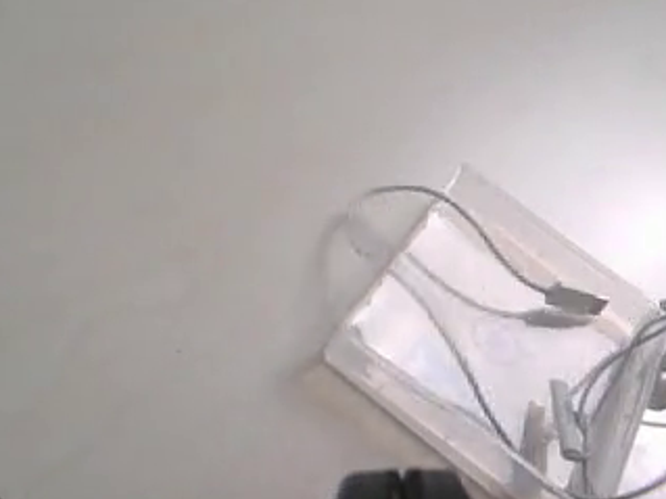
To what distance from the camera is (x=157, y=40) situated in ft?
1.21

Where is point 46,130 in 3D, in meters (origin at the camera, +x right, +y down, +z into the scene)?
(-0.087, -0.036, 0.320)

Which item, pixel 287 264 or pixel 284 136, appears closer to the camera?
pixel 287 264

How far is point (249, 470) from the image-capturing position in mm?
273

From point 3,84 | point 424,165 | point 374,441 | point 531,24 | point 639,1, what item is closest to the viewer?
point 374,441

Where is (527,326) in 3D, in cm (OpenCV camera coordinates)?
(6.8, 2.7, 35.6)

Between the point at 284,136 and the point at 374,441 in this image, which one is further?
the point at 284,136

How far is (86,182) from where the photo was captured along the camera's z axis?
1.026 feet

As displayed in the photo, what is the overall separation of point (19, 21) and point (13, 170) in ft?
0.22

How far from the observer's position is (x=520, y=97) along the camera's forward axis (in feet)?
1.49

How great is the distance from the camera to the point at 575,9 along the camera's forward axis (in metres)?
0.53

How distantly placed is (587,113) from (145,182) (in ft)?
0.76

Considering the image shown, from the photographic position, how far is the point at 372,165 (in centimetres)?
37.8

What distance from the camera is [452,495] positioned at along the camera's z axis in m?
0.11

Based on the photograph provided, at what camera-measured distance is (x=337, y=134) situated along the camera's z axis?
1.248 feet

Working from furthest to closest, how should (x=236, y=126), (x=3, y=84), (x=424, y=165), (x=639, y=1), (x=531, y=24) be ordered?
(x=639, y=1) → (x=531, y=24) → (x=424, y=165) → (x=236, y=126) → (x=3, y=84)

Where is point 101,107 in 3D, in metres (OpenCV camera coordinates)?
(-0.074, -0.045, 0.336)

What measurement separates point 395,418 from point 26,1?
0.19m

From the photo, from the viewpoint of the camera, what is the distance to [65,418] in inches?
10.26

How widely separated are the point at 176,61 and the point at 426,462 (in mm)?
167

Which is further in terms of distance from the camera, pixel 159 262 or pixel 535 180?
pixel 535 180

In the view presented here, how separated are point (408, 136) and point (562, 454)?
14.0cm

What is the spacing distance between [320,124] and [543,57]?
0.510 feet
